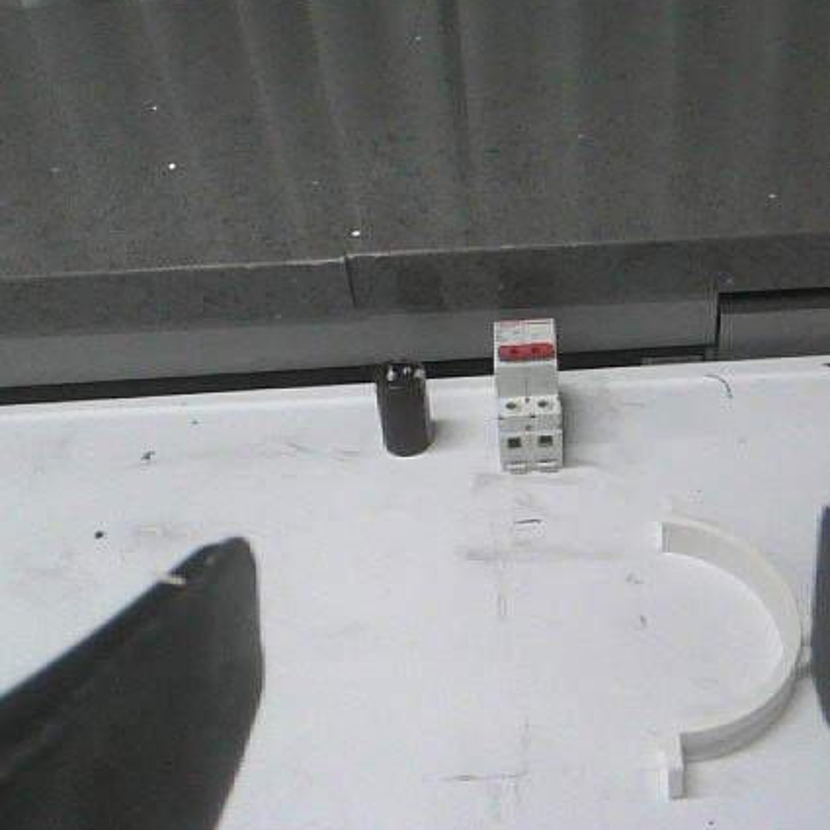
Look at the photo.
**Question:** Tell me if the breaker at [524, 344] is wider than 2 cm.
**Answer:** yes

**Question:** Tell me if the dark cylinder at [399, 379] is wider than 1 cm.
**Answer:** yes

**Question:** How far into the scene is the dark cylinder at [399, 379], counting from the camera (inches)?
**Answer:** 21.2 in

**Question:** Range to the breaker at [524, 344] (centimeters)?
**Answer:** 52.5 cm

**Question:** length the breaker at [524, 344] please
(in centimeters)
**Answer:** 8.4 cm

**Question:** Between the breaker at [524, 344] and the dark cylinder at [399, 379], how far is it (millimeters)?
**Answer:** 74 mm

